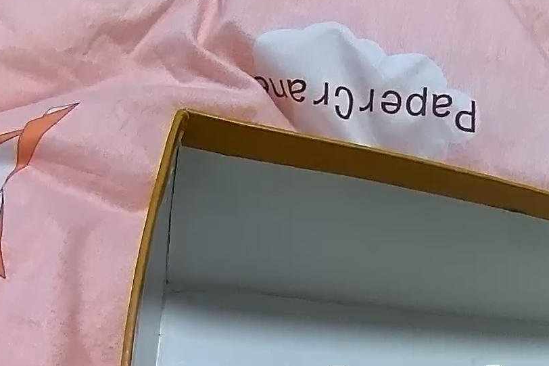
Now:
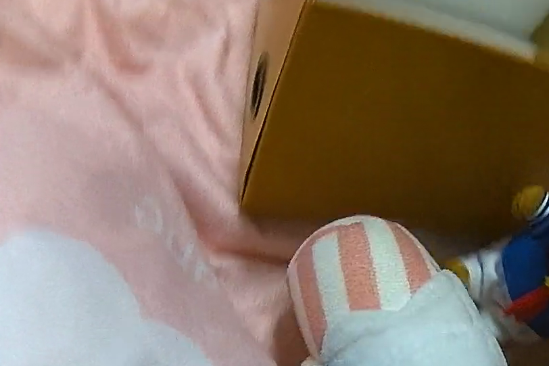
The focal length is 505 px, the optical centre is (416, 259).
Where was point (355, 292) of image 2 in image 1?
out of view
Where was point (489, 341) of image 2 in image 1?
out of view
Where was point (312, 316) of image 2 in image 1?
out of view
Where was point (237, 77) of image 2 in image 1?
out of view
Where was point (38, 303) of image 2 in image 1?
out of view
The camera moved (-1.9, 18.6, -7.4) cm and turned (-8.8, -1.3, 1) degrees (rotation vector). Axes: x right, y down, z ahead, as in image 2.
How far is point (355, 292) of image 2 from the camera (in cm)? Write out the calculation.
In image 1: out of view, so can't triangulate
Estimated depth ~ 15.8 cm
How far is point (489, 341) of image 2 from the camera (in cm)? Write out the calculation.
In image 1: out of view, so can't triangulate
Estimated depth ~ 15.4 cm
